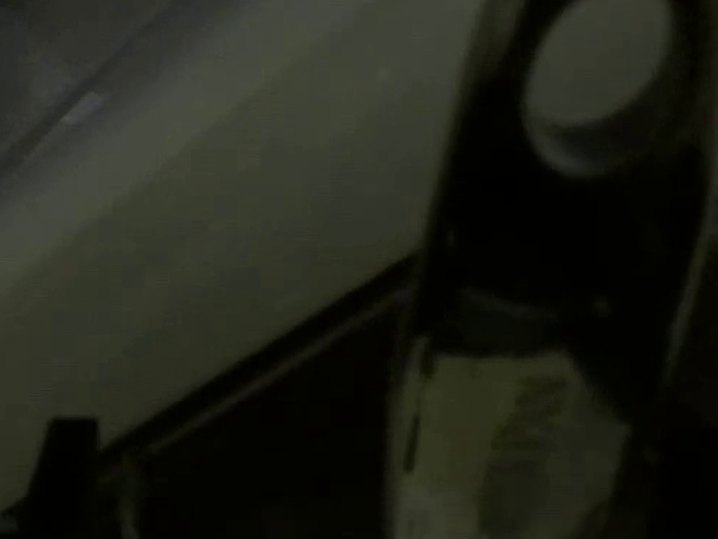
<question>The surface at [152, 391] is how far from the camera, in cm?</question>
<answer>Approx. 26.1 cm</answer>
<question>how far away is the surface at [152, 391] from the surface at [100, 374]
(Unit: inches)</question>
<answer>Approx. 0.6 in</answer>
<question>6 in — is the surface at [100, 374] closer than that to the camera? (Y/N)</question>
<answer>N</answer>
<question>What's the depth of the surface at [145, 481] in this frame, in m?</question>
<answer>Approx. 0.270 m</answer>
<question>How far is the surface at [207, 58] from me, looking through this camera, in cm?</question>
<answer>Approx. 20.2 cm</answer>
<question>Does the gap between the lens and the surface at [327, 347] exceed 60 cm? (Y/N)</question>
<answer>N</answer>
